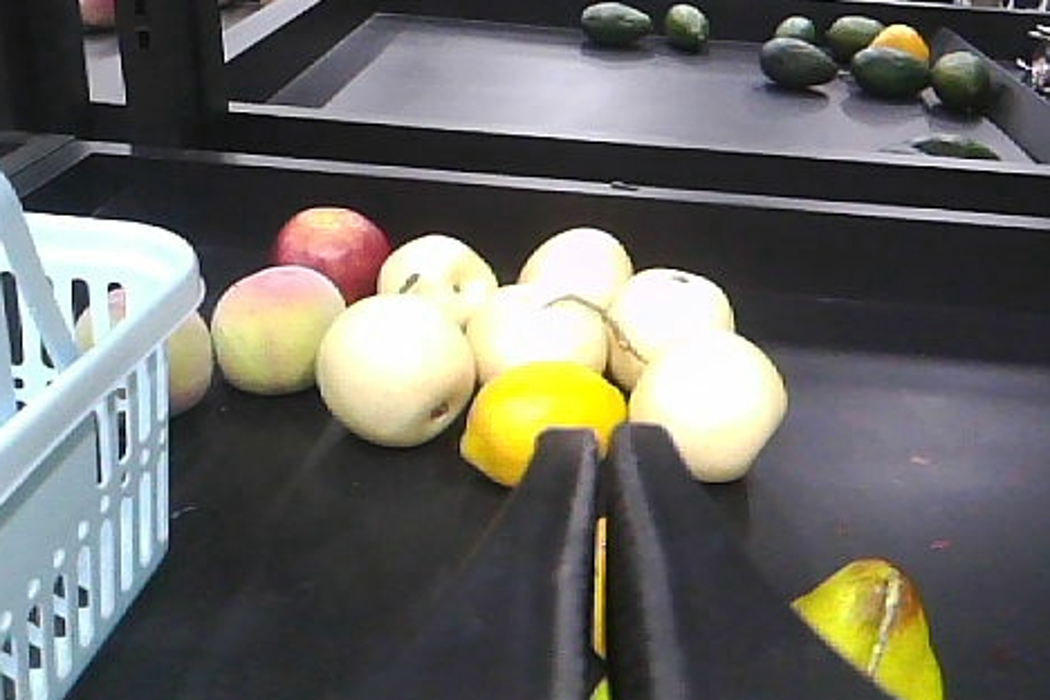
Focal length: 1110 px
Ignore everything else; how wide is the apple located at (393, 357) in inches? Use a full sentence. The apple located at (393, 357) has a width of 3.2 inches.
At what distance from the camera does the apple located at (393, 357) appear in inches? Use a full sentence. The apple located at (393, 357) is at a depth of 23.2 inches.
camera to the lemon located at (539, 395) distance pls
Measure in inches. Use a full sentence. Measured from the camera, the lemon located at (539, 395) is 22.6 inches away.
